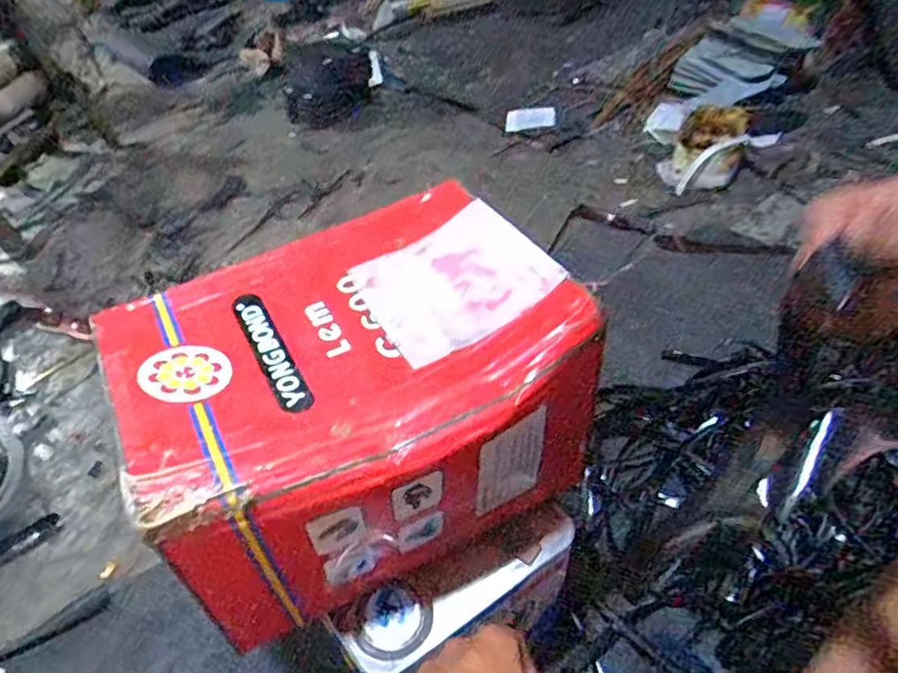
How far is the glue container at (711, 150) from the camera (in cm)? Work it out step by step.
Opposite edges: (667, 186), (751, 113)
Actual size ≈ 23.5 cm
Size in the image = √((751 - 667)² + (186 - 113)²) = 111 px
Focal length ≈ 610 px
Depth = focal length × actual size / size in the image = 610 × 23.5 / 111 = 129.1 cm
